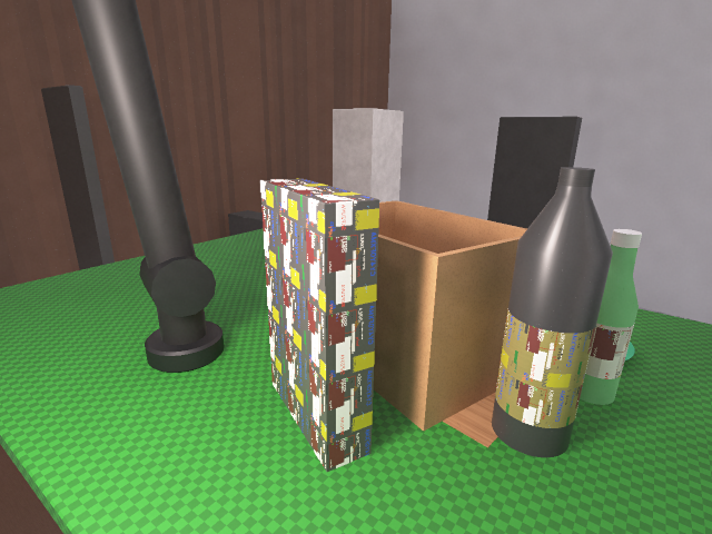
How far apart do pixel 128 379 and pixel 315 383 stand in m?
0.329

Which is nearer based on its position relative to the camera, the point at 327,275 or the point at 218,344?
the point at 327,275

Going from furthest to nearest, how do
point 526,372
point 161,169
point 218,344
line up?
point 218,344
point 161,169
point 526,372

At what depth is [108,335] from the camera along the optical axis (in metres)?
0.702

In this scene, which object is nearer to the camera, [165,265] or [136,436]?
[136,436]

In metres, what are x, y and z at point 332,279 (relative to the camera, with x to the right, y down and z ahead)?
(-0.021, 0.011, 0.361)

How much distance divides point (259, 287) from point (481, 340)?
1.857 feet

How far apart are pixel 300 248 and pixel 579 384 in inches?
12.81

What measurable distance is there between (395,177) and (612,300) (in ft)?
8.032

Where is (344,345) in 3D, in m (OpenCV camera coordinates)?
(-0.011, 0.076, 0.389)

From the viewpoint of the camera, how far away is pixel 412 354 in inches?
18.90

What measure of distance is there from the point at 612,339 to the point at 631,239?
0.128 metres

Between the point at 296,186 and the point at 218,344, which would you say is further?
the point at 218,344

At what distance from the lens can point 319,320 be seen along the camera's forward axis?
1.253ft

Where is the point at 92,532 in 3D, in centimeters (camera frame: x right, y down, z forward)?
(-23.5, 23.7, 36.0)

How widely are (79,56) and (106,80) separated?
233.3cm

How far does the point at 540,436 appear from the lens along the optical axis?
1.452 feet

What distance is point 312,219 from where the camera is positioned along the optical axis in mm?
363

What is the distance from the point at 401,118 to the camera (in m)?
2.759

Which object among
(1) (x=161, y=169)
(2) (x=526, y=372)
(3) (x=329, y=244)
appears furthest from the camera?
(1) (x=161, y=169)

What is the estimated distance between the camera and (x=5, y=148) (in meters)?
2.077

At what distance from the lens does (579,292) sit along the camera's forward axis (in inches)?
15.23

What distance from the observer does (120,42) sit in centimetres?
46.5
